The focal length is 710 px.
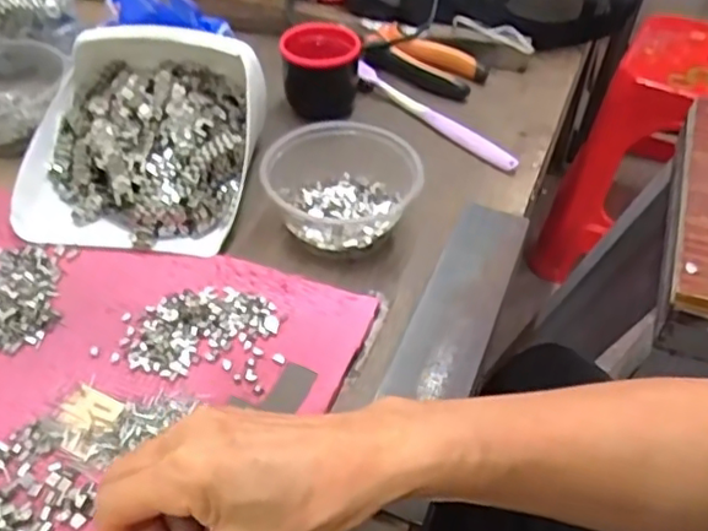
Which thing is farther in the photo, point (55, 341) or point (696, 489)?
point (55, 341)

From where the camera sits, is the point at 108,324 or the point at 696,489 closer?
the point at 696,489

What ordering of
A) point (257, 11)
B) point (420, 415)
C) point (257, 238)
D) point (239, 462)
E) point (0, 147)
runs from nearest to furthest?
point (239, 462) → point (420, 415) → point (257, 238) → point (0, 147) → point (257, 11)

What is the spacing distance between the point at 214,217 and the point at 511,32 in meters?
0.34

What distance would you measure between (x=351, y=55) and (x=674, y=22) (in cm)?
100.2

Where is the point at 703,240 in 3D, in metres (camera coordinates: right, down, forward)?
(0.276, -0.019, 0.559)

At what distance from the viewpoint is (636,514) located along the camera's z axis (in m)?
0.32

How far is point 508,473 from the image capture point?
0.31m

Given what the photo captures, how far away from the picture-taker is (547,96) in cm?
62.3

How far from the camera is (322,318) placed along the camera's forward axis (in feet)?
1.43

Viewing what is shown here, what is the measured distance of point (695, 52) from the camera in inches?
49.76

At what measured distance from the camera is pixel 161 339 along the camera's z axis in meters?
0.41

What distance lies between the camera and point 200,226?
0.48 m

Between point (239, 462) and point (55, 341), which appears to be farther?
point (55, 341)

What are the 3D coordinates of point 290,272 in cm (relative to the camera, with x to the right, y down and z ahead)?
(-4.2, 0.5, 46.8)

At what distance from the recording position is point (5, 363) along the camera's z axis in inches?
15.94

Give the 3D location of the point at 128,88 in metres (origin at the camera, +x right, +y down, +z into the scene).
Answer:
(-0.162, -0.127, 0.508)

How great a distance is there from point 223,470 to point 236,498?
0.01m

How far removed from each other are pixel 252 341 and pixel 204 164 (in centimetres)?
14.4

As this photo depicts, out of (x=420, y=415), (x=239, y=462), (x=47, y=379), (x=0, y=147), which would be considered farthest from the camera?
(x=0, y=147)

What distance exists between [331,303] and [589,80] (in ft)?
5.00

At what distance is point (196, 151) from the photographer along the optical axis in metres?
0.49

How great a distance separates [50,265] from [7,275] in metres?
0.03
